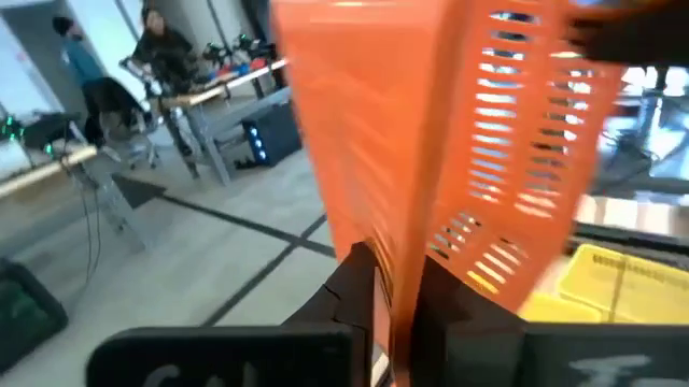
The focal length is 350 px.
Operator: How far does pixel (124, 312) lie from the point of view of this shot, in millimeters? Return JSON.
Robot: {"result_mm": 2056}
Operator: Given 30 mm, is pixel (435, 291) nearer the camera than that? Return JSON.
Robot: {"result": false}
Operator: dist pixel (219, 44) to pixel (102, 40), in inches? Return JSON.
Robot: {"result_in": 45.4}
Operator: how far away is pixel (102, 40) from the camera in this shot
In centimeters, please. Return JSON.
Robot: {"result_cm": 354.6}
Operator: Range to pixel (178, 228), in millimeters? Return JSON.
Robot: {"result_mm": 2790}
